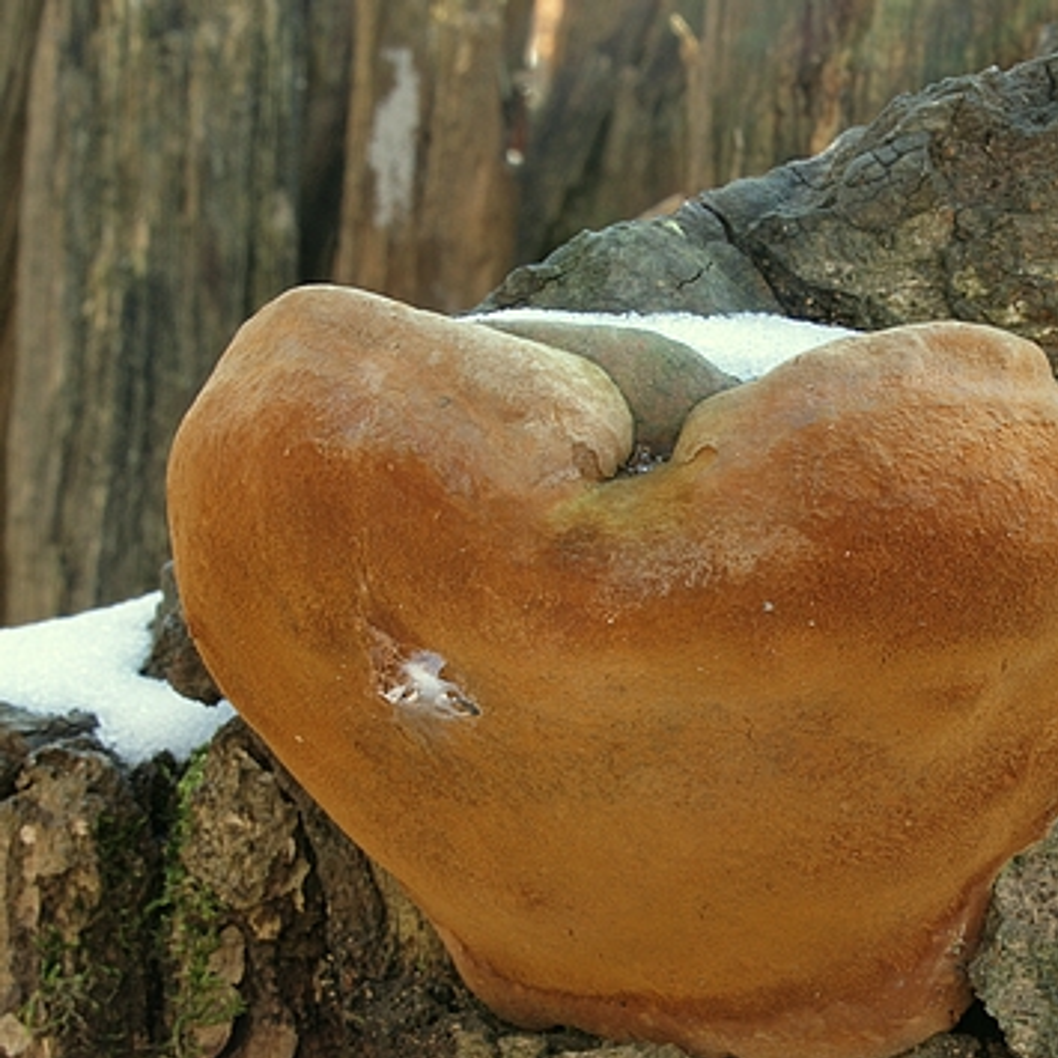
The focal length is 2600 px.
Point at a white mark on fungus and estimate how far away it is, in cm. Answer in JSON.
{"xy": [418, 683], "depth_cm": 39.3}
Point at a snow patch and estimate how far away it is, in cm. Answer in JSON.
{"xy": [707, 335], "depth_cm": 45.1}
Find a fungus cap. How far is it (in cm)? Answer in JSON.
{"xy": [669, 654], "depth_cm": 37.5}
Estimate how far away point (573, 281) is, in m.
0.487
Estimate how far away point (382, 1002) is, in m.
0.477
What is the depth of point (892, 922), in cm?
42.9
